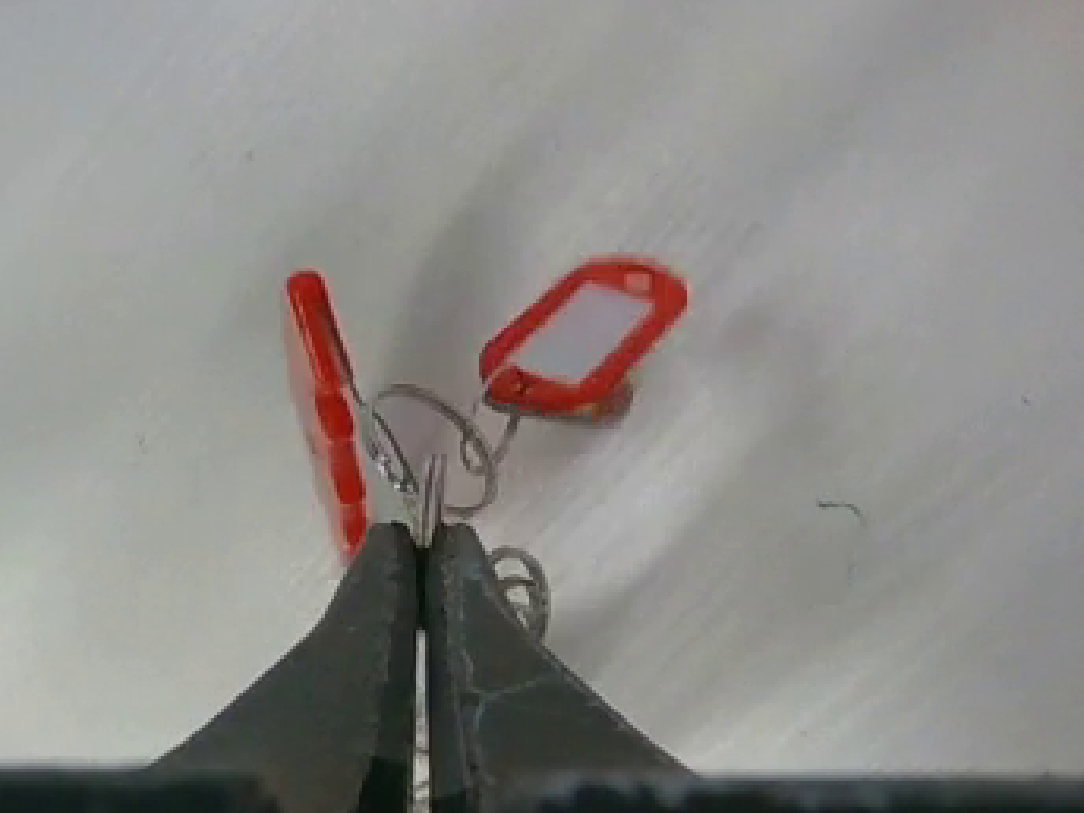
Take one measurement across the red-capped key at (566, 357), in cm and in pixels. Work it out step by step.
Actual span ~ 4.1 cm
Opposite edges: (532, 415), (626, 258)
Apparent span = sqrt((626 - 532)**2 + (415 - 258)**2) = 183 px
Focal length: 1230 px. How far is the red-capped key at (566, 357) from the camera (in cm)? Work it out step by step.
Distance = focal length * actual span / apparent span = 1230 * 4.1 / 183 = 27.6 cm
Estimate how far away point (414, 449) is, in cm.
29.4
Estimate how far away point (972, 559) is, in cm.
24.3
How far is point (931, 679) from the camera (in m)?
0.246
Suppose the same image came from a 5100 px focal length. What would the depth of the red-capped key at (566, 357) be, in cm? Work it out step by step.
Distance = focal length * actual span / apparent span = 5100 * 4.1 / 183 = 114.3 cm
